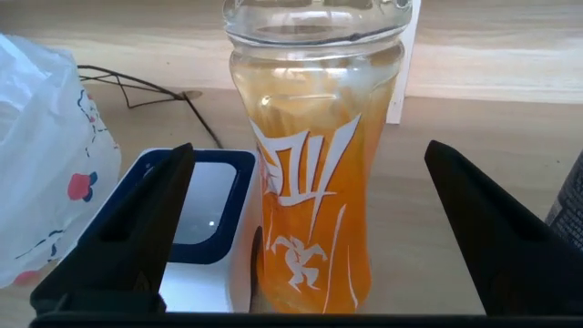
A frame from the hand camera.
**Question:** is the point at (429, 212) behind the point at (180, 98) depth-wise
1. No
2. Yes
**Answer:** 1

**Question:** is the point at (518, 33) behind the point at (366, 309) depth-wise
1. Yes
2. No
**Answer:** 1

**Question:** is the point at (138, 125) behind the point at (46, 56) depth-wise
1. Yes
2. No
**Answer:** 1

